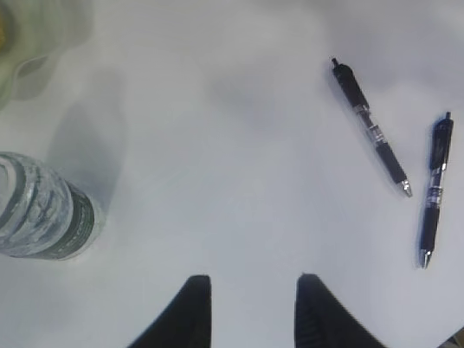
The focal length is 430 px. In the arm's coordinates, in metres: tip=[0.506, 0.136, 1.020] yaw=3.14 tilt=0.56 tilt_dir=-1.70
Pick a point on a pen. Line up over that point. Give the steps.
Pen: pixel (344, 74)
Spot straight below the gripper: (226, 283)
Gap right in the image ≈ 0.108 m
Gap up in the image ≈ 0.194 m
Image right, in the arm's axes = (cos(yaw), sin(yaw)) = (cos(3.14), sin(3.14)) = (-1.000, 0.002)
Image up, in the arm's axes = (-sin(yaw), cos(yaw)) = (-0.002, -1.000)
Move = gap right × image right + gap up × image up = 0.108 × (-1.000, 0.002) + 0.194 × (-0.002, -1.000) = (-0.108, -0.194) m
Target = tip + move = (0.506, 0.136) + (-0.108, -0.194) = (0.398, -0.058) m
Length of the move = √((-0.108)² + (-0.194)²) = 0.222 m
Already lined up (within 0.02 m)? 0.222 ≥ 0.02, so no
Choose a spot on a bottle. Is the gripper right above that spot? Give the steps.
Bottle: pixel (26, 212)
Spot straight below the gripper: (226, 283)
Gap right in the image ≈ -0.117 m
Gap up in the image ≈ 0.042 m
Image right, in the arm's axes = (cos(yaw), sin(yaw)) = (cos(3.14), sin(3.14)) = (-1.000, 0.002)
Image up, in the arm's axes = (-sin(yaw), cos(yaw)) = (-0.002, -1.000)
Move = gap right × image right + gap up × image up = -0.117 × (-1.000, 0.002) + 0.042 × (-0.002, -1.000) = (0.117, -0.042) m
Target = tip + move = (0.506, 0.136) + (0.117, -0.042) = (0.623, 0.094) m
Length of the move = √(0.117² + (-0.042)²) = 0.124 m
Lined up (within 0.02 m)? 0.124 ≥ 0.02, so no
